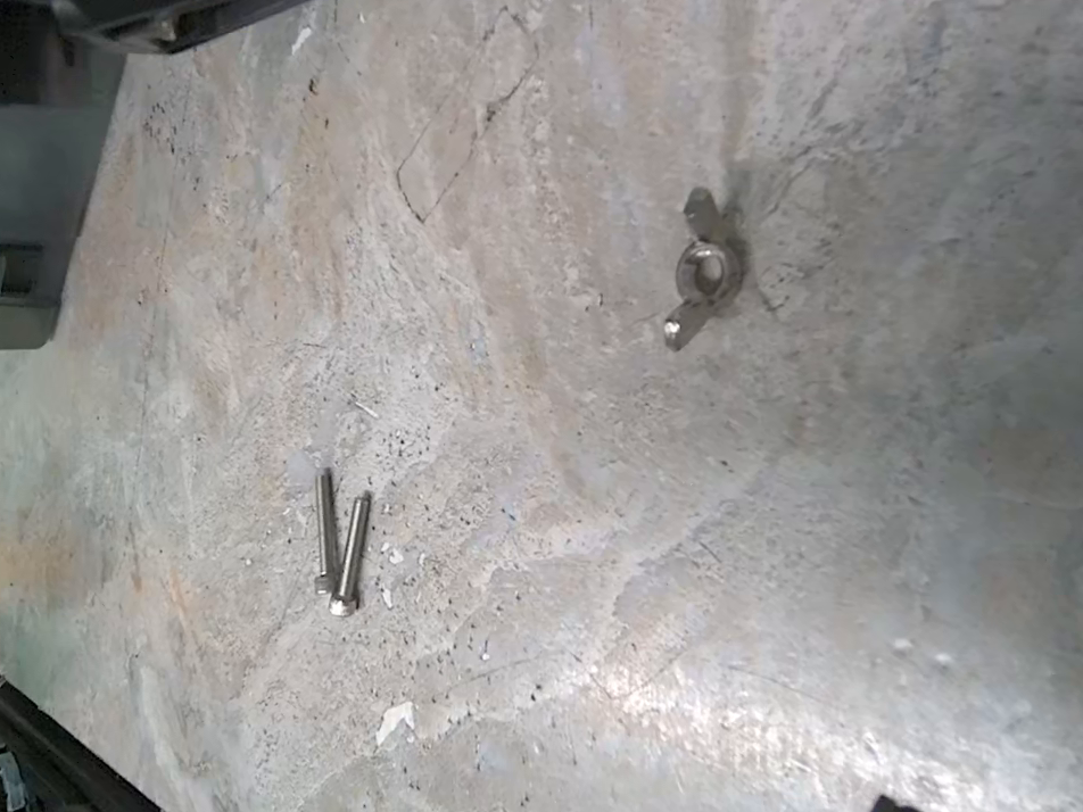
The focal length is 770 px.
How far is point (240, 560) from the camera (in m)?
0.290
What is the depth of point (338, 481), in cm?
24.5
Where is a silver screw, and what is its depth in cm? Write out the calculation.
Location: (360, 521)
Endpoints: (342, 616), (370, 495)
Size in pixels = √((370 - 342)² + (616 - 495)²) = 124 px
Actual size ≈ 3.6 cm
Distance = focal length · actual size / size in pixels = 770 · 3.6 / 124 = 22.4 cm
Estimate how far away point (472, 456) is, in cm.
20.4
